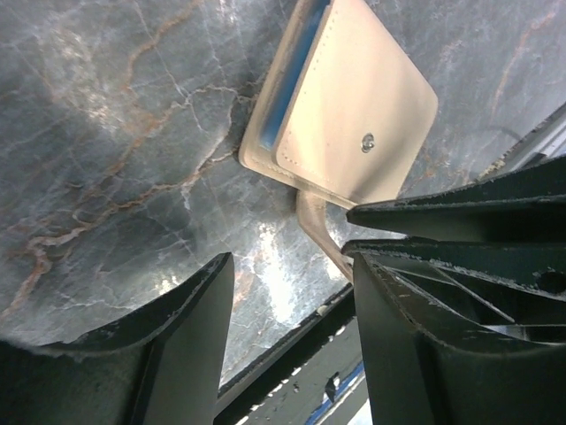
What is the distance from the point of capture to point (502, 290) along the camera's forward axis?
163 mm

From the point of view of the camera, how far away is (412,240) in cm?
16.2

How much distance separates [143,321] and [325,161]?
0.309ft

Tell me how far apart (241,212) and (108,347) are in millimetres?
96

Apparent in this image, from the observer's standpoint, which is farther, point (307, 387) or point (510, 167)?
point (510, 167)

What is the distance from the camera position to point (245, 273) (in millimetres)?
174

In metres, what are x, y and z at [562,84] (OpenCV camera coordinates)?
(0.324, -0.148, 0.428)

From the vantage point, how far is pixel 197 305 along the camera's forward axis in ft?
0.313

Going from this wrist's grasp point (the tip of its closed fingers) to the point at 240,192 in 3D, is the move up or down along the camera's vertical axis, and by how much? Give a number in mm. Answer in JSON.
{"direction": "up", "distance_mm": 27}

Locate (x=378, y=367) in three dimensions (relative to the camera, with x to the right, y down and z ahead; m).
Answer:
(0.026, 0.042, 0.102)

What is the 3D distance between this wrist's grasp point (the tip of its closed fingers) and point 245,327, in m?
0.057

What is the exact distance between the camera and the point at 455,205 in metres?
0.151

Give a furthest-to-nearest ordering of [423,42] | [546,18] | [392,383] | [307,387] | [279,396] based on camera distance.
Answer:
[546,18], [307,387], [279,396], [423,42], [392,383]

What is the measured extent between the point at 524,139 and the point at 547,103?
2.08 inches

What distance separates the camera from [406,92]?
0.177 m

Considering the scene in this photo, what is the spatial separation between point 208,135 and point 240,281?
2.74 inches

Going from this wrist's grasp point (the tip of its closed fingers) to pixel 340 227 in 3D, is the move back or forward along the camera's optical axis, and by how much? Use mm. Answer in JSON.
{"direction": "forward", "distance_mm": 63}

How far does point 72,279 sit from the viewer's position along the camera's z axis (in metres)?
0.121

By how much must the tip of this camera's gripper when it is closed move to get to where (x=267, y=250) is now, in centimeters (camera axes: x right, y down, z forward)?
(-1.1, -0.2, 2.9)

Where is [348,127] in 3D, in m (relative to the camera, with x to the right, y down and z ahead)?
(0.027, -0.035, 0.156)

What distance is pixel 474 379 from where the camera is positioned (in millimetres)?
47

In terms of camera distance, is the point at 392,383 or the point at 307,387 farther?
the point at 307,387

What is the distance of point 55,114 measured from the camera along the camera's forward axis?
4.06 inches

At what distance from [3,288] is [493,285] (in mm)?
178

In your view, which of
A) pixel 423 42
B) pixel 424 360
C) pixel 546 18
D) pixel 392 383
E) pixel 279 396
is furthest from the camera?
pixel 546 18

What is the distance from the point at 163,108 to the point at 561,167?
140 mm

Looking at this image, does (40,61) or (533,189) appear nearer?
(40,61)
